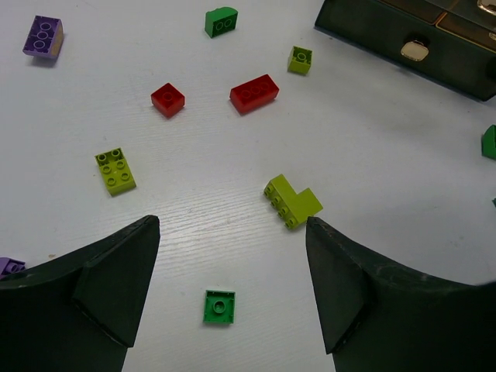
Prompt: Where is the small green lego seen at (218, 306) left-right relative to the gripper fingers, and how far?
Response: Left 2.0 centimetres

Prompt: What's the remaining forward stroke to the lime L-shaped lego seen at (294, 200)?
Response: About 14.1 centimetres

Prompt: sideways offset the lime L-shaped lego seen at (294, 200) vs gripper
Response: Right 6.7 centimetres

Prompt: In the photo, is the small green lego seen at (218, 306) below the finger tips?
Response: Yes

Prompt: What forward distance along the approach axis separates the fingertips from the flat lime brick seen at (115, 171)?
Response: About 15.8 centimetres

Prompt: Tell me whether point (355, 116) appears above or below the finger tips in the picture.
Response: Above

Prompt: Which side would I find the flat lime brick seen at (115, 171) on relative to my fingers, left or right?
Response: Left

